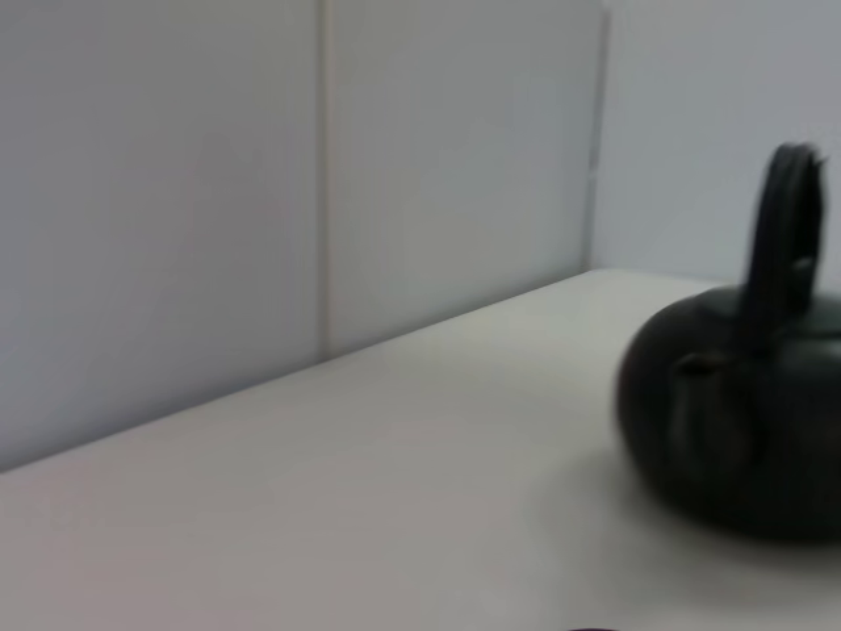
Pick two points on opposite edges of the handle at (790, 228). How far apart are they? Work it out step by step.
Physical size ≈ 8.6 cm
Edge pixels: (766, 348), (807, 144)
Apparent size = √((807 - 766)² + (348 - 144)²) = 208 px
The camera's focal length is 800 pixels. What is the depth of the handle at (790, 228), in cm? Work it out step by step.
Distance from the camera = focal length × physical size / apparent size = 800 × 8.6 / 208 = 33.1 cm
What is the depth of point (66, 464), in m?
0.40
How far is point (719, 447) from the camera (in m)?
0.29
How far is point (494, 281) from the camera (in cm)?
72.2
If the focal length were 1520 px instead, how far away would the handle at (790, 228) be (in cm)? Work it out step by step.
Distance from the camera = focal length × physical size / apparent size = 1520 × 8.6 / 208 = 62.8 cm
